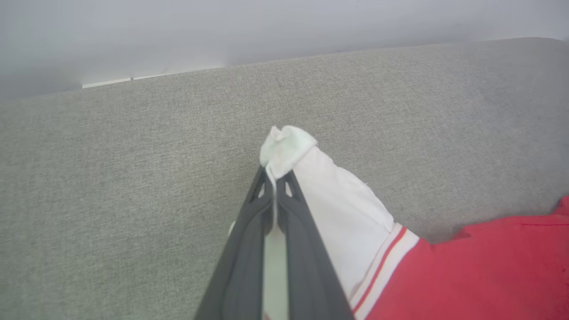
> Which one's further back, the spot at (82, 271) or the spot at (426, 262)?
The spot at (426, 262)
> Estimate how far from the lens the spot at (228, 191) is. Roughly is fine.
178 millimeters
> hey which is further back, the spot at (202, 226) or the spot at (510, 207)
The spot at (510, 207)
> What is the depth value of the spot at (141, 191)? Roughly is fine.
170 millimeters
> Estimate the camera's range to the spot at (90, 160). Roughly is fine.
174 millimeters
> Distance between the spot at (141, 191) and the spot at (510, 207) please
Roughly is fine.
347 millimeters
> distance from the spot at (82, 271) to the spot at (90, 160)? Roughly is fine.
85 millimeters
